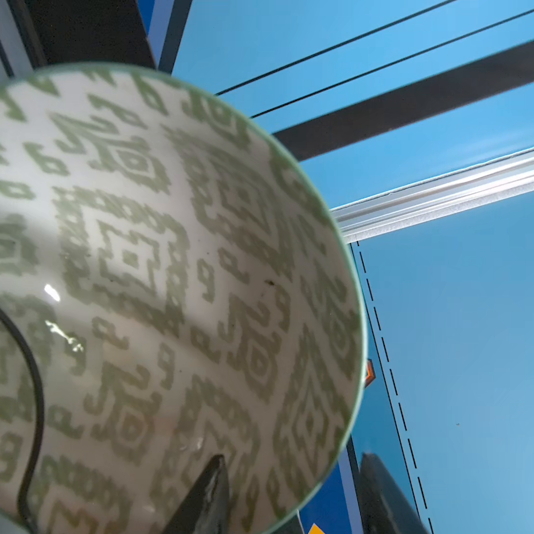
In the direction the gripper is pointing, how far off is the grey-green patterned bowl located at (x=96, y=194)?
About 1.5 inches
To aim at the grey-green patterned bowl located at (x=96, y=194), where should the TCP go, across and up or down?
2.5 inches to the left, 2.6 inches up
